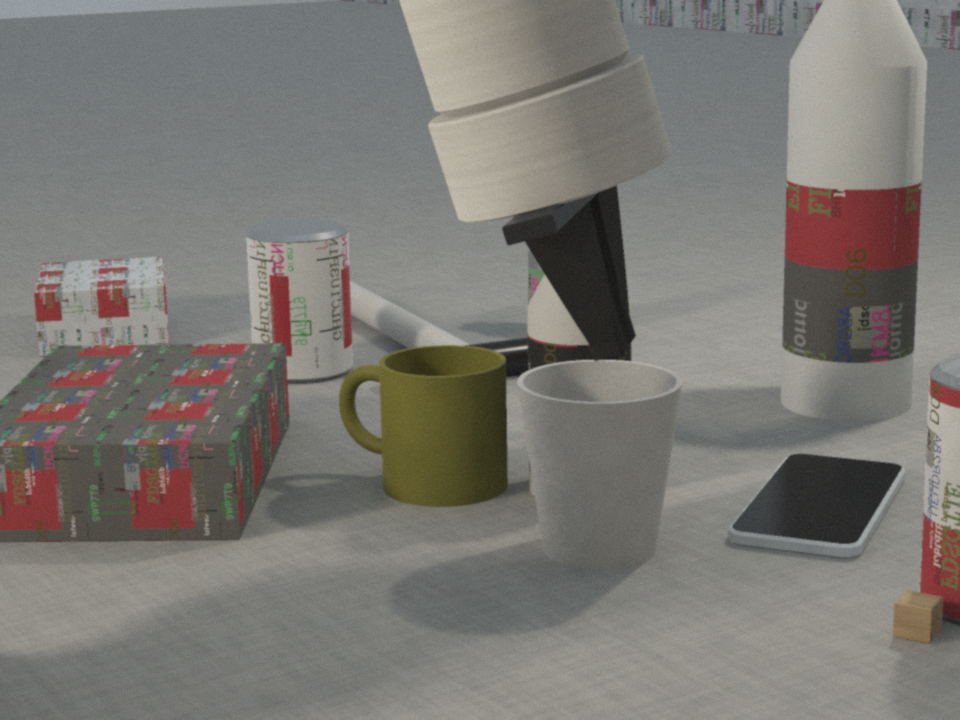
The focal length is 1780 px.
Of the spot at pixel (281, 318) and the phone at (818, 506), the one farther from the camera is the spot at pixel (281, 318).
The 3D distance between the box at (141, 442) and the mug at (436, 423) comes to seventeen centimetres.
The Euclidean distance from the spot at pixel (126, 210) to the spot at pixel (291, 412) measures eighty-seven centimetres.
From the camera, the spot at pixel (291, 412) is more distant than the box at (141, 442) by twenty-five centimetres.
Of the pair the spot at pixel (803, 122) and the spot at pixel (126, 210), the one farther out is the spot at pixel (126, 210).
